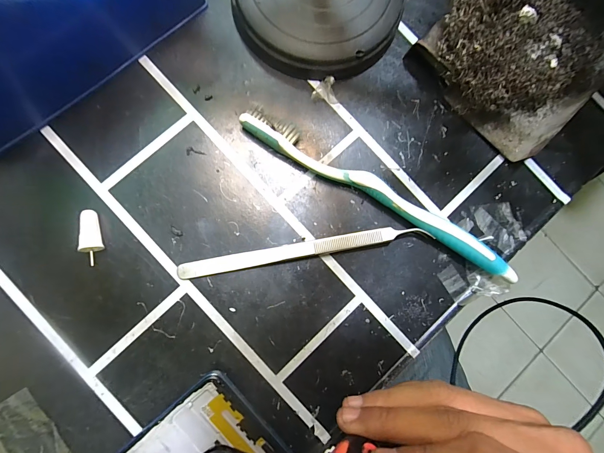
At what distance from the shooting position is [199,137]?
18.2 cm

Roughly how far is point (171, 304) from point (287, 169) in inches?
4.12

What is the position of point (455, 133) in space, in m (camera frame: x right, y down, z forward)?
(0.100, -0.061, 0.193)

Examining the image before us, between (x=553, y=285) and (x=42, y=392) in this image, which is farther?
(x=553, y=285)

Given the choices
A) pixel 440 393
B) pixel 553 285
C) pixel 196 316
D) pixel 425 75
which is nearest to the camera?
pixel 440 393

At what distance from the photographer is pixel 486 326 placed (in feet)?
3.23

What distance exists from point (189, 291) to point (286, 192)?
8.1 cm

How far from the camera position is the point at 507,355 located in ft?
3.23

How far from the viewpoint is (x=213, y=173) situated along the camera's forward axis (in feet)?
0.59

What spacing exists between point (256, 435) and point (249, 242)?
105 millimetres

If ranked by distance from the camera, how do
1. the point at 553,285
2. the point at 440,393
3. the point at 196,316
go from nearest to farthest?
the point at 440,393 < the point at 196,316 < the point at 553,285

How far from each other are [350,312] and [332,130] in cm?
11.3

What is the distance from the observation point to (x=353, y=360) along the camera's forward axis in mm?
176

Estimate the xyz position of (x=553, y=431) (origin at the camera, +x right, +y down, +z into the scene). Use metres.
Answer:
(0.108, 0.088, 0.128)

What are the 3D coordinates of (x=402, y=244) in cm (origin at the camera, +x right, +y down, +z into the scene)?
(6.2, 1.1, 18.5)

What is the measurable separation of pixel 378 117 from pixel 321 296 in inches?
4.68

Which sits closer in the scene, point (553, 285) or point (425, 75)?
point (425, 75)

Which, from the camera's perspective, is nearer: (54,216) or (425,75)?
(54,216)

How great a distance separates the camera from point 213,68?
187mm

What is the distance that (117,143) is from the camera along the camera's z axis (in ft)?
0.58

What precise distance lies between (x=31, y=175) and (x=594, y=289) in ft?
4.83

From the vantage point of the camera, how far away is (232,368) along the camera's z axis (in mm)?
170

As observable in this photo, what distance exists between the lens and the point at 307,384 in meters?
0.17
